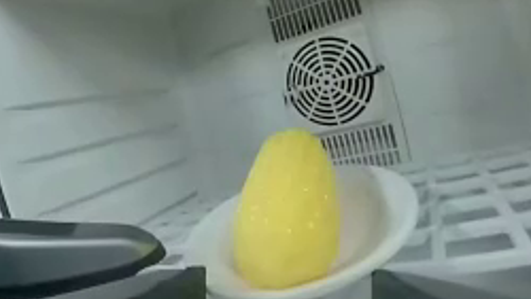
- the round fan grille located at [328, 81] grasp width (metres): 0.082
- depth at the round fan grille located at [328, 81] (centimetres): 28.3
